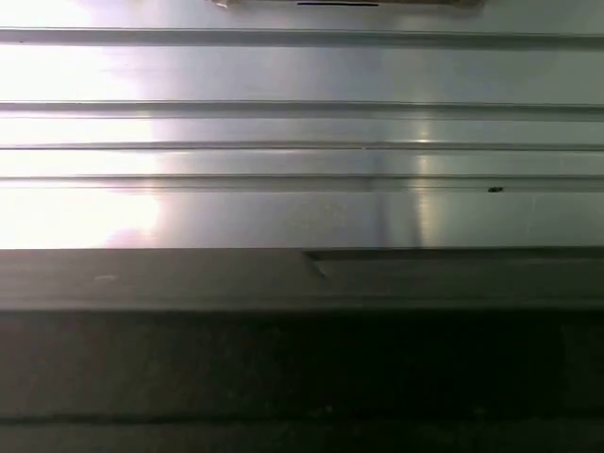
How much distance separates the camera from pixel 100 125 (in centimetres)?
20.5

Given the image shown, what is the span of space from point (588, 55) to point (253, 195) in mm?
206

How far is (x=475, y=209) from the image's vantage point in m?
0.224

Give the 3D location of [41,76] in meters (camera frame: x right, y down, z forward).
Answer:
(-0.138, -0.082, 0.199)

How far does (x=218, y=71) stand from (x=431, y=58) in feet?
0.382

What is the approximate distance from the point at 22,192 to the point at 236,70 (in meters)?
0.140

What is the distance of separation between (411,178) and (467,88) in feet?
0.187

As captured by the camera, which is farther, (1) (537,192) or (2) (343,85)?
(1) (537,192)

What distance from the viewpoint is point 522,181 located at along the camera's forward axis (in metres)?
0.221

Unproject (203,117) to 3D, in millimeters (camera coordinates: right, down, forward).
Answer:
(-53, -62, 205)

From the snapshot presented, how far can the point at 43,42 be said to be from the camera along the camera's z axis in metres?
0.198

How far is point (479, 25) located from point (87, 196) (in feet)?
0.790

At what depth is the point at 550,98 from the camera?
8.18 inches

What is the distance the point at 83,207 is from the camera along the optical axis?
21.4cm

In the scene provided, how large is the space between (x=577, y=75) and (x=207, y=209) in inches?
8.80

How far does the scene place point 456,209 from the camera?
0.224 m

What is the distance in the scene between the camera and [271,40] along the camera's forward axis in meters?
0.200

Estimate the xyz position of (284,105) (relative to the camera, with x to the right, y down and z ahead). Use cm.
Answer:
(-0.8, -6.8, 20.2)

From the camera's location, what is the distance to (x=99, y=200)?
21.4cm
